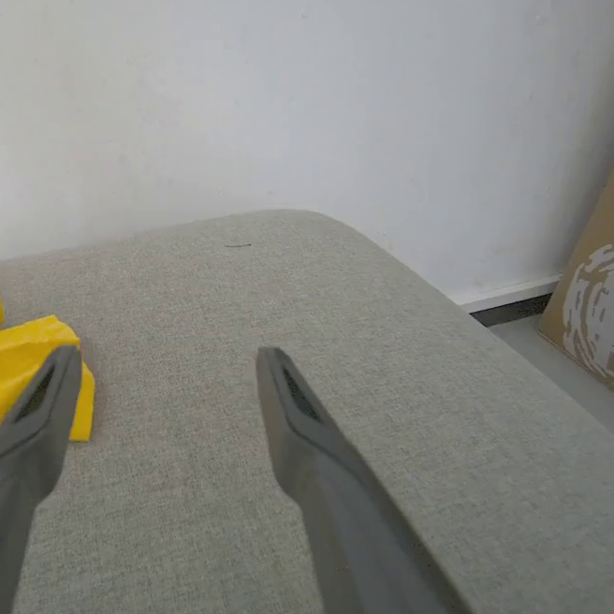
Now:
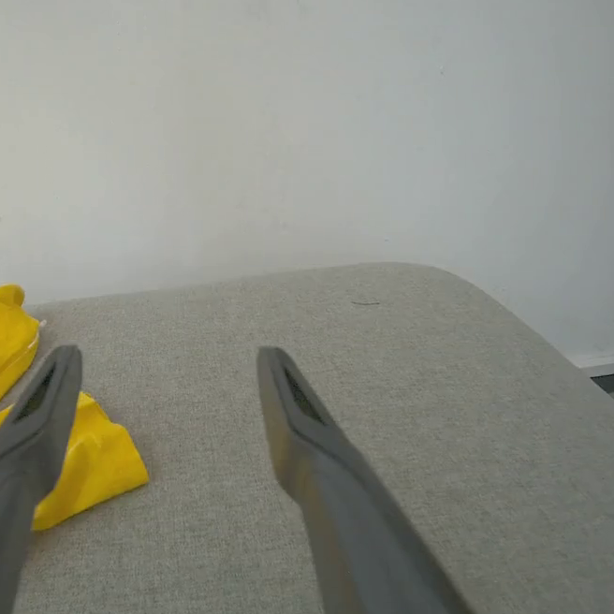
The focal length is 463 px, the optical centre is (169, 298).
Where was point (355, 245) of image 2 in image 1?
[240, 199]
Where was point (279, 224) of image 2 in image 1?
[163, 181]
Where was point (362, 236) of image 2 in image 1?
[246, 189]
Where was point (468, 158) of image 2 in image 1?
[338, 105]
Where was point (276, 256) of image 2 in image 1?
[164, 215]
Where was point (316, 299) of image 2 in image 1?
[190, 245]
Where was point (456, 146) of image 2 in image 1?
[325, 93]
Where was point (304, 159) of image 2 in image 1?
[179, 111]
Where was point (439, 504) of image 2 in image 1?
hidden
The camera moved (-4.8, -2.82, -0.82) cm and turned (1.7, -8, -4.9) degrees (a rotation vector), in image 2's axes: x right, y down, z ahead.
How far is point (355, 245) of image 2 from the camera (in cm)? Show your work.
Match in image 1: (240, 199)
Lens distortion: small
Without the rotation = (240, 199) rotated by (-1.7, 8, 4.9) degrees = (315, 220)
Shift in x = 315 - 355 = -40 px
Pixels from centre = 315 - 169 = 146 px
Depth = (focal length · move right - pixels from centre · move ahead) / shift = (463 · (-4.8) - 146 · (-0.82)) / (-40) = (-2222.4 - (-119.72)) / (-40) = -2102.68 / (-40) = 52.6 cm
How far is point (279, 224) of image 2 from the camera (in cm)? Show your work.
Match in image 1: (163, 181)
Lens distortion: small
Without the rotation = (163, 181) rotated by (-1.7, 8, 4.9) degrees = (237, 197)
Shift in x = 237 - 279 = -42 px
Pixels from centre = 237 - 169 = 68 px
Depth = (focal length · move right - pixels from centre · move ahead) / shift = (463 · (-4.8) - 68 · (-0.82)) / (-42) = (-2222.4 - (-55.76)) / (-42) = -2166.64 / (-42) = 51.6 cm
